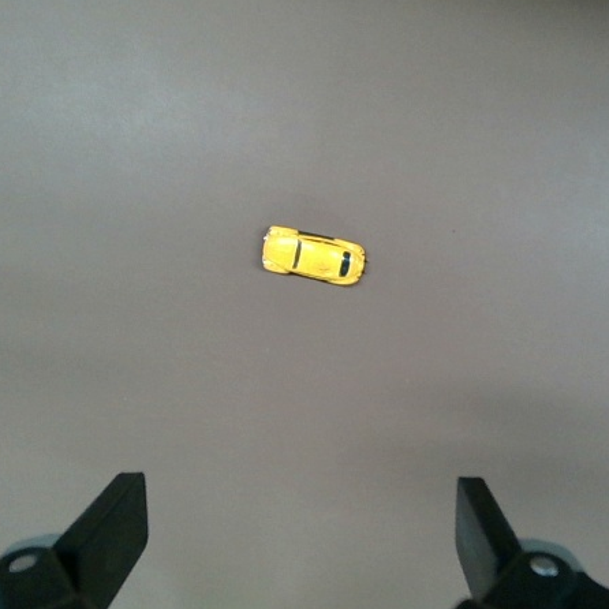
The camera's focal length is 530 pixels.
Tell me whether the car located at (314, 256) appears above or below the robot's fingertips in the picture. above
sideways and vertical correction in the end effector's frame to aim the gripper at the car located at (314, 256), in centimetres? 1 centimetre left, then 6 centimetres up
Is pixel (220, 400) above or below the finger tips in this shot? above
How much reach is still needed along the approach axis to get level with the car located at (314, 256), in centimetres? about 38 centimetres
